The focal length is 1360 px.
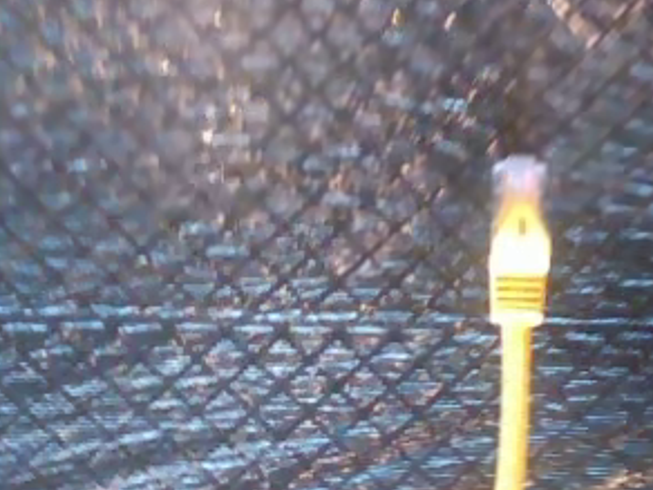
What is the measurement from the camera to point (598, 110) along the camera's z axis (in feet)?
1.030

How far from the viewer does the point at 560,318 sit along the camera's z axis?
31.5 cm

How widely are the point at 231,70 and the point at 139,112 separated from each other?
0.075 feet

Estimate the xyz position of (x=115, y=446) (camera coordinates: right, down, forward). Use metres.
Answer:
(-0.048, 0.046, 0.315)

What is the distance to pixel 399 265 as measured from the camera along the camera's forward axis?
1.031 feet

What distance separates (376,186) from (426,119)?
0.063 feet

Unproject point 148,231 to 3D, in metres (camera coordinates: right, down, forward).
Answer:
(-0.040, -0.003, 0.314)

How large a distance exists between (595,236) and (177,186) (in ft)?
0.318

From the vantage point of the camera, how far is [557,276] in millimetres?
315

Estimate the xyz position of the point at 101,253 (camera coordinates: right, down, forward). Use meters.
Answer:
(-0.051, 0.002, 0.314)

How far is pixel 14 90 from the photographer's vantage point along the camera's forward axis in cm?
31.4

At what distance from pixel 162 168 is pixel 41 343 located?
48 millimetres

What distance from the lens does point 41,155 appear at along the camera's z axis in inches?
12.37

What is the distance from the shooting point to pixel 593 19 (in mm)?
313

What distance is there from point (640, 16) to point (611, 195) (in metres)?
0.041

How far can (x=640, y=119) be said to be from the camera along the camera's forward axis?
0.314 meters

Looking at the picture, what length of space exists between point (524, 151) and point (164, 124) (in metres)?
0.082

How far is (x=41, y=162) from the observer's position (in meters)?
0.314
